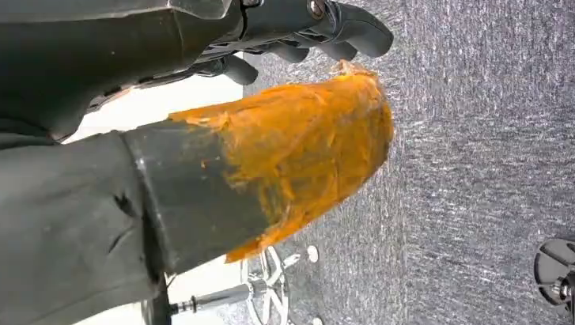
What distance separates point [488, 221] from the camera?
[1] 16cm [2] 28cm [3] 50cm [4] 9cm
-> 3
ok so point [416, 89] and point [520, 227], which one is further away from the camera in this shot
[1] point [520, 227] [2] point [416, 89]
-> 2
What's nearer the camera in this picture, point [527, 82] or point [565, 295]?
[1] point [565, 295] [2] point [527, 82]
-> 1
